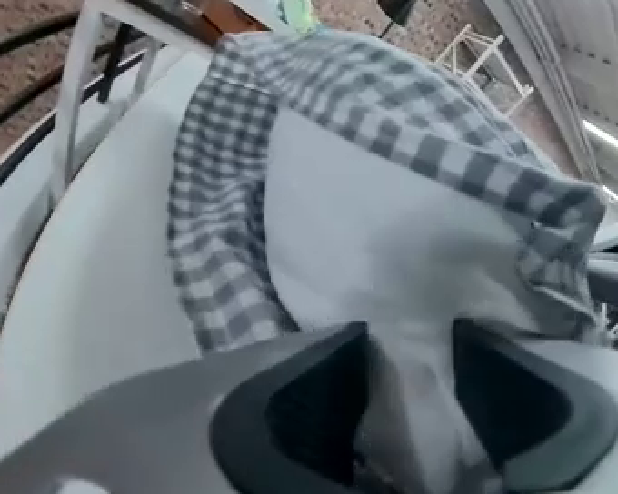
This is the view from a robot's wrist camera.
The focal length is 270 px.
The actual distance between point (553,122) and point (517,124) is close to 98.8 centimeters.
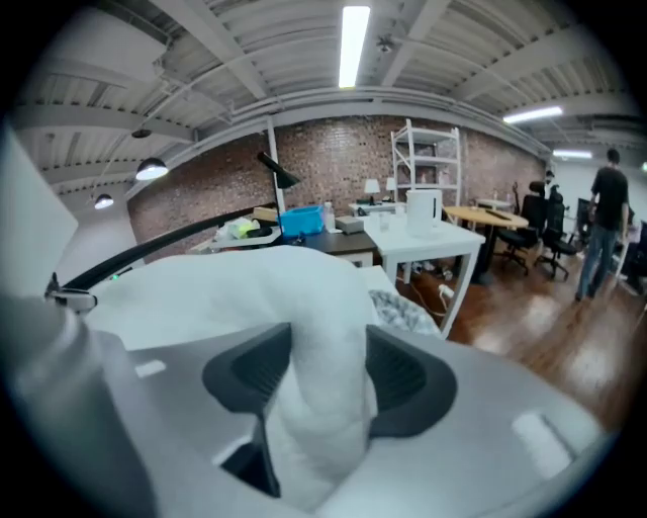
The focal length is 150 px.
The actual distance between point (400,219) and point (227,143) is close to 341.6 centimeters.
